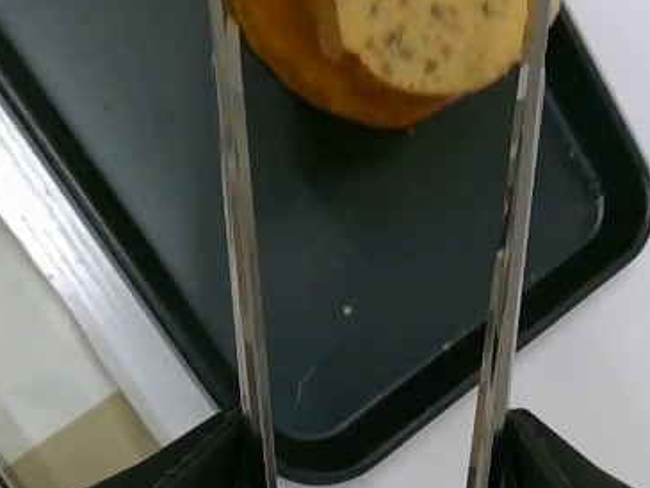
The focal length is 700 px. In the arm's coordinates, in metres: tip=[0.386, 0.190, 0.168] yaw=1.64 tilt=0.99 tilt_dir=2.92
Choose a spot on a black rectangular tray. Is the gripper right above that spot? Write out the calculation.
Black rectangular tray: at (77, 8)
Spot straight below the gripper: (243, 399)
Gap right in the picture ≈ -0.069 m
Gap up in the picture ≈ 0.154 m
Picture right, in the arm's axes = (cos(yaw), sin(yaw)) = (cos(1.64), sin(1.64)) = (-0.069, 0.998)
Picture up, in the arm's axes = (-sin(yaw), cos(yaw)) = (-0.998, -0.069)
Move = gap right * picture right + gap up * picture up = -0.069 * (-0.069, 0.998) + 0.154 * (-0.998, -0.069) = (-0.149, -0.079) m
Target = tip + move = (0.386, 0.190) + (-0.149, -0.079) = (0.237, 0.111) m
Distance to move = sqrt((-0.149)^2 + (-0.079)^2) = 0.169 m
Lined up (within 0.02 m)? 0.169 >= 0.02, so no
